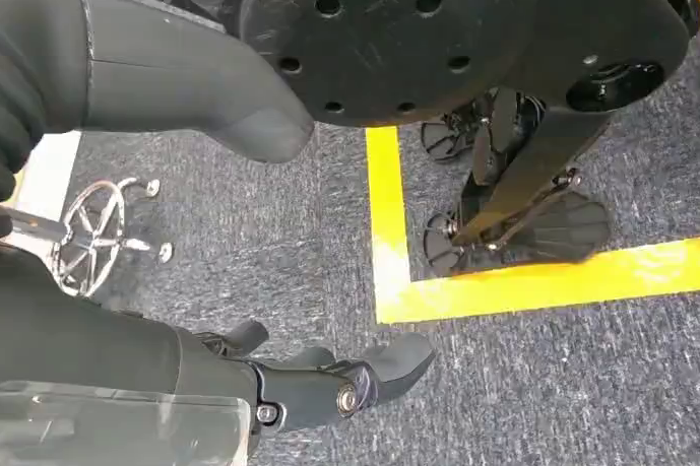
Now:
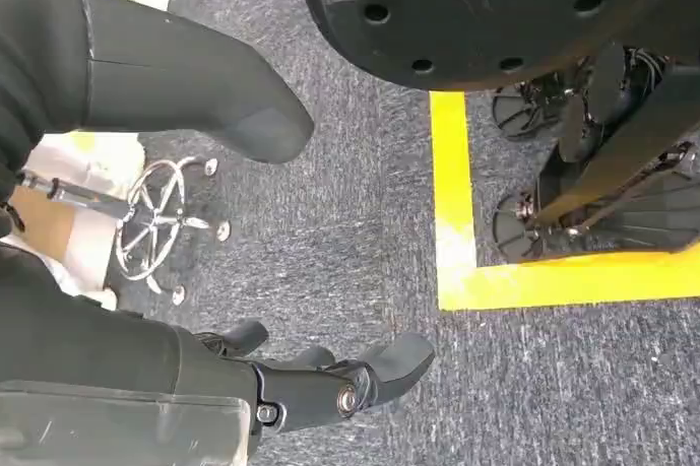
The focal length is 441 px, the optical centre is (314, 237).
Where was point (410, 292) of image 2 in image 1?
[350, 308]
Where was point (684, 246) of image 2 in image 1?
[584, 257]
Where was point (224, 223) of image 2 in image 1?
[166, 245]
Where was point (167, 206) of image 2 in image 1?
[106, 228]
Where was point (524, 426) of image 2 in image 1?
[457, 430]
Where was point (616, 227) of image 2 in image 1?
[529, 242]
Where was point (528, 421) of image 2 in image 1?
[460, 425]
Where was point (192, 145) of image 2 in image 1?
[133, 166]
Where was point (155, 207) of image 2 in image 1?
[95, 229]
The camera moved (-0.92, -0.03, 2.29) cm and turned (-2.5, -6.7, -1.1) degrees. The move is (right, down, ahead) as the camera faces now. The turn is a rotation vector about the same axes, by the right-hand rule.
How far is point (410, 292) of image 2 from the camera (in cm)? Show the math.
In image 1: (350, 308)
Lens distortion: small
Corrected for the turn = (350, 308) rotated by (2.5, 6.7, 1.1) degrees = (401, 291)
Disparity in x = 401 - 410 = -9 px, too small to triangulate
Estimated depth ~ 68.9 cm
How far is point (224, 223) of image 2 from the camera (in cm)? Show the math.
In image 1: (166, 245)
Lens distortion: small
Corrected for the turn = (166, 245) rotated by (2.5, 6.7, 1.1) degrees = (221, 224)
Disparity in x = 221 - 224 = -3 px, too small to triangulate
Estimated depth ~ 102.4 cm
